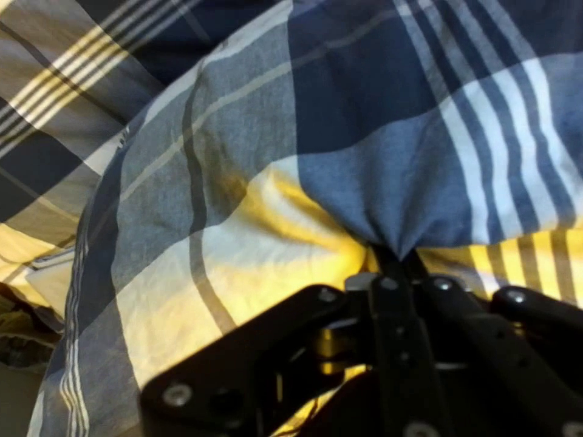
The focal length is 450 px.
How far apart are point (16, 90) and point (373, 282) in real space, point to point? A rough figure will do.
20 inches.
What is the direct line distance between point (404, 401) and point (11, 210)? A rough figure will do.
26 inches.
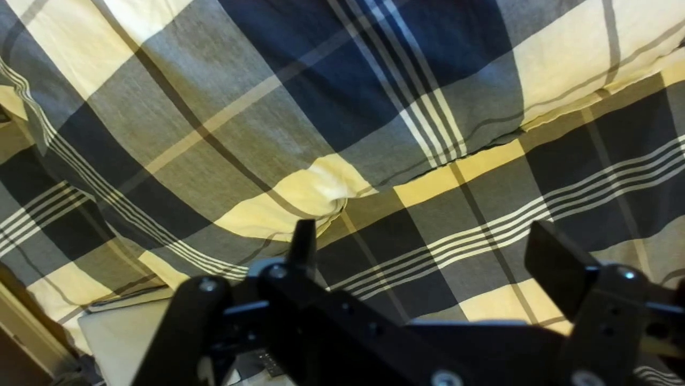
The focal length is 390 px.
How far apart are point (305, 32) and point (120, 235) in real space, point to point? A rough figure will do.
14 inches.
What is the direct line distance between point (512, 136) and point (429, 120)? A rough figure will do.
5 inches.
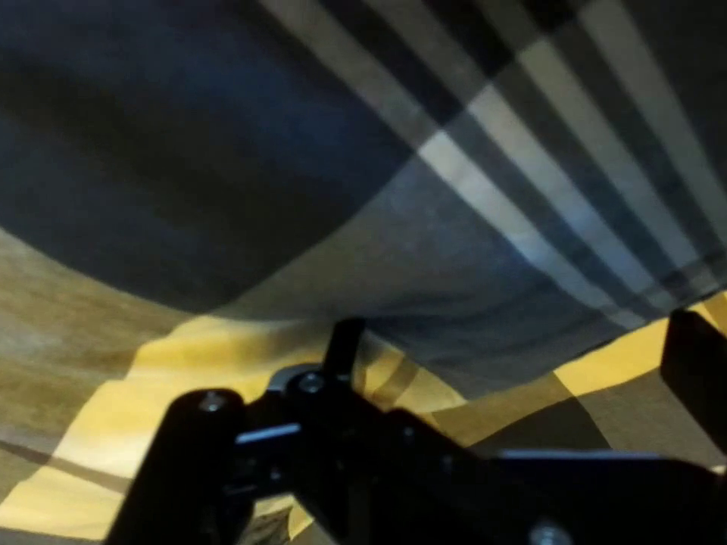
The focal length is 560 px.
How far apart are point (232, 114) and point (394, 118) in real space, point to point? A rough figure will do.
1 inch.
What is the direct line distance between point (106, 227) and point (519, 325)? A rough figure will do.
3 inches.
